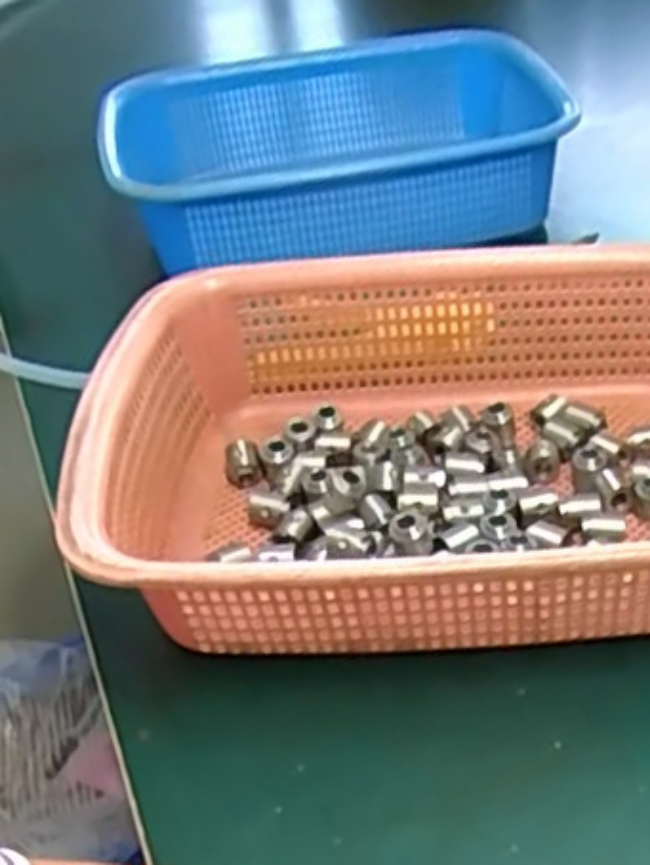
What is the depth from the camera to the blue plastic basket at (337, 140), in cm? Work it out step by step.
Edges: (105, 179), (580, 119)
Actual span across the line of sight ≈ 32.0 cm
Apparent span = √((580 - 105)² + (179 - 119)²) = 479 px
Focal length ≈ 1110 px
Depth = focal length · actual span / apparent span = 1110 · 32.0 / 479 = 74.2 cm
